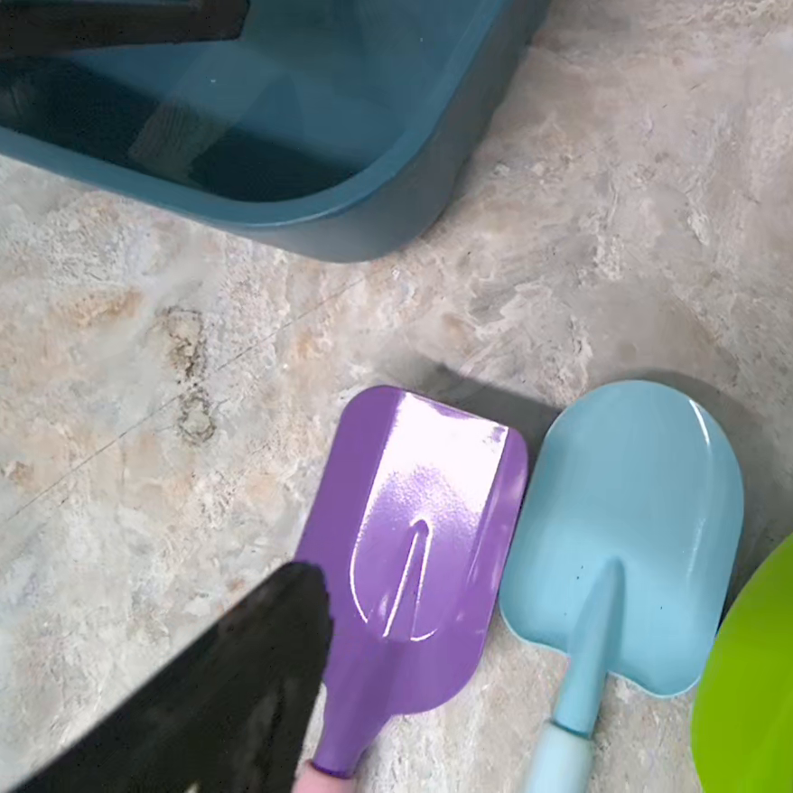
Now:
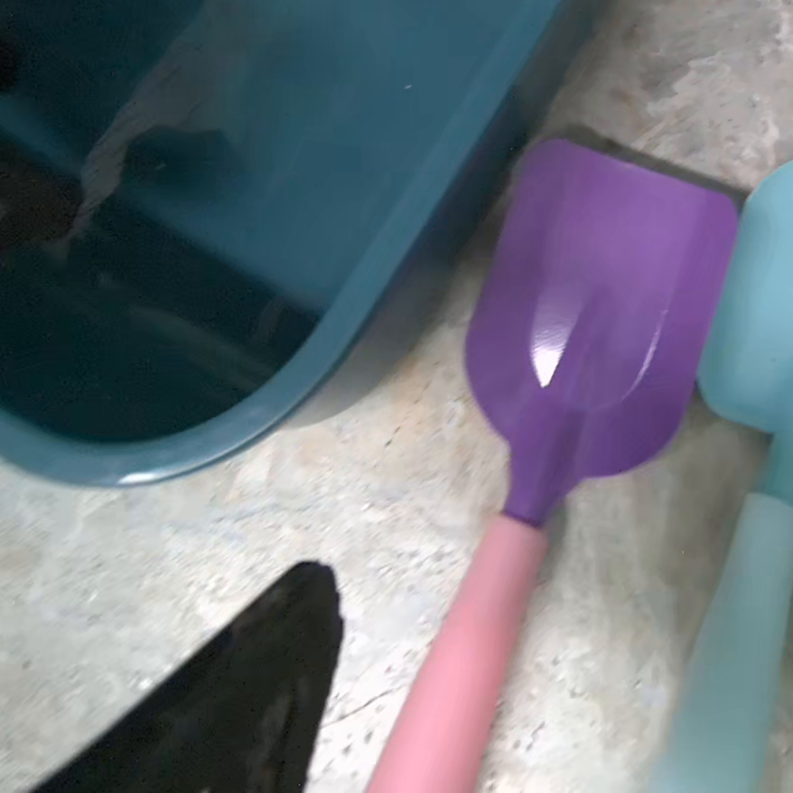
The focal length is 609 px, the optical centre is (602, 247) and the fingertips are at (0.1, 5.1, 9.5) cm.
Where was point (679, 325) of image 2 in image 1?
[486, 560]
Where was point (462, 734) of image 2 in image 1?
out of view
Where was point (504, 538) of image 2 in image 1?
[312, 788]
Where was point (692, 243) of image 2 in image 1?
[498, 483]
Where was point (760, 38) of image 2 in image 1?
[579, 261]
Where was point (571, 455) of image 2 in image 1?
[385, 691]
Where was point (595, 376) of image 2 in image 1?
[411, 609]
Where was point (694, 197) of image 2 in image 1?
[498, 436]
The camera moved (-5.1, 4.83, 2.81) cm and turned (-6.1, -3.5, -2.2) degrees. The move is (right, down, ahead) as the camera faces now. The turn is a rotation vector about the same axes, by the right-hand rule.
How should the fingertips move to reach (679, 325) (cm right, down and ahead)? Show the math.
Match in image 1: (486, 560)
Lens distortion: small
Corrected for the turn = (486, 560) rotated by (6.1, 3.5, 2.2) degrees = (519, 476)
Shift in x = 519 - 679 = -160 px
Pixels from centre = 519 - 602 = -83 px
Depth = (focal length * move right - pixels from centre * move ahead) / shift = (609 * (-5.1) - (-83) * 2.81) / (-160) = (-3105.9 - (-233.23)) / (-160) = -2872.67 / (-160) = 18.0 cm
Right of the camera = (x - centre x) * depth / focal length = (679 - 602) * 18.0 / 609 = 2.3 cm
Down from the camera = (y - centre y) * depth / focal length = (325 - 247) * 18.0 / 609 = 2.3 cm
From the fingertips = (right, down, depth) - fingertips = (2.3, 2.3, 18.0) - (0.1, 5.1, 9.5) = (2.2, -2.8, 8.5) cm
Would the fingertips close on that exact spot? no
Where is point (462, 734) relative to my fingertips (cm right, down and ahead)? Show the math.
Match in image 1: out of view, so can't triangulate
Depth by eye ≈ 14.6 cm
Right of the camera ≈ -3.4 cm
Down from the camera ≈ 10.9 cm
From the fingertips = (right, down, depth) - fingertips = (-3.4, 10.9, 14.6) - (0.1, 5.1, 9.5) = (-3.5, 5.8, 5.1) cm
Would the fingertips close on that exact spot? no
